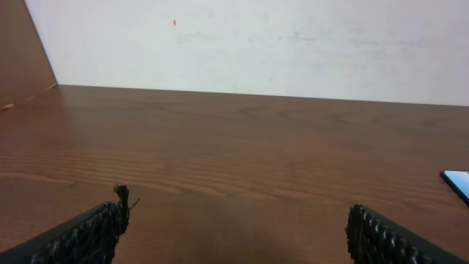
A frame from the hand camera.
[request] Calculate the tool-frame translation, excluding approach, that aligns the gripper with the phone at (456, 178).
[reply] Move 32.5 cm to the right and 14.2 cm down.
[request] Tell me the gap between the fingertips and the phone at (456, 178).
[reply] Close to 41.3 cm.
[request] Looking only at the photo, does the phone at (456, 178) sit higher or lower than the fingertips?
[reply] In the photo, the phone at (456, 178) appears higher than the fingertips.
